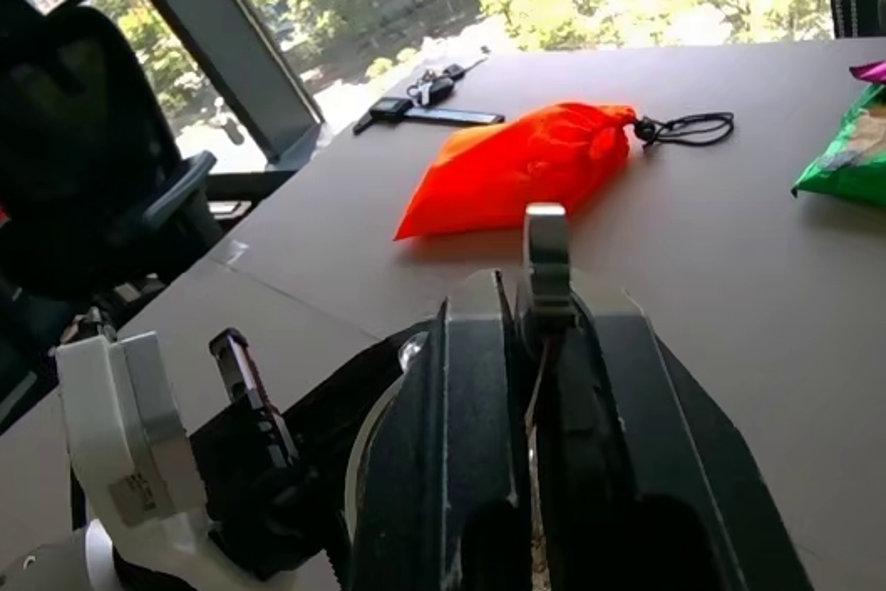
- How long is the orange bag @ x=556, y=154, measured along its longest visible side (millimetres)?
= 178
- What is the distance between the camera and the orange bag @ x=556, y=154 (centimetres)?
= 48.3
